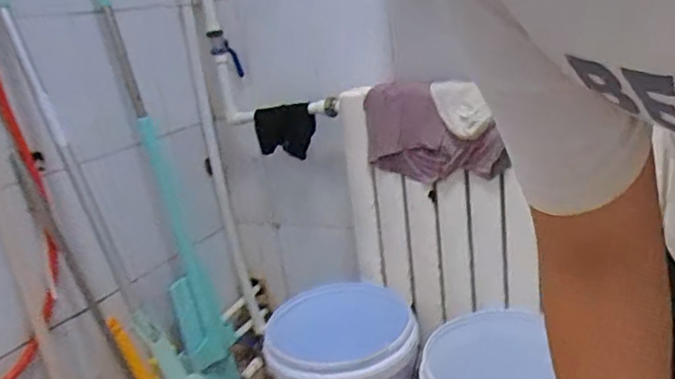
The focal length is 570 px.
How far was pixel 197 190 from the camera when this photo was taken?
56.53 inches

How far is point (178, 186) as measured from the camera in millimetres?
1357

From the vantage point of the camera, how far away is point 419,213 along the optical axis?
1.244 m

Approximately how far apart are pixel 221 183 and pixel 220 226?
0.114m

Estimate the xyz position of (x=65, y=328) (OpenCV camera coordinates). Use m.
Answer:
(-0.545, 0.278, 1.141)

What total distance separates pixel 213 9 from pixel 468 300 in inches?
35.56

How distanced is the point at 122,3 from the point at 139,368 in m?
0.816

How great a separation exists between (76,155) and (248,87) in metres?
0.474

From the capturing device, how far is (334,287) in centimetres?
129.0

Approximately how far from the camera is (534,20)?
10.57 inches

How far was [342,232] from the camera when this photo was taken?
1302mm

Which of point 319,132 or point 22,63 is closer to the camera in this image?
point 22,63

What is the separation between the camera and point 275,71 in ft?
4.704

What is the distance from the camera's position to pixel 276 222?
1529mm

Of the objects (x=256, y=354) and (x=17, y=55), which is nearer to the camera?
(x=17, y=55)

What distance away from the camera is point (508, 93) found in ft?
1.125

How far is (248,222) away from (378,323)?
0.479 meters

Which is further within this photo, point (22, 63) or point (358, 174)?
point (358, 174)

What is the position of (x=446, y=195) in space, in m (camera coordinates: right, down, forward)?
(0.223, 0.012, 1.165)

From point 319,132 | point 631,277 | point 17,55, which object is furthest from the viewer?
point 319,132

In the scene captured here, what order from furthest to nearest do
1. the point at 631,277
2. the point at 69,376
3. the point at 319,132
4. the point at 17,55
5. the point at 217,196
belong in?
the point at 217,196 > the point at 319,132 > the point at 69,376 > the point at 17,55 > the point at 631,277

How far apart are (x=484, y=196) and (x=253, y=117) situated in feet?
1.983

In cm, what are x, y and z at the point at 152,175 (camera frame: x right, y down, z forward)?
(-46.0, -3.4, 140.9)
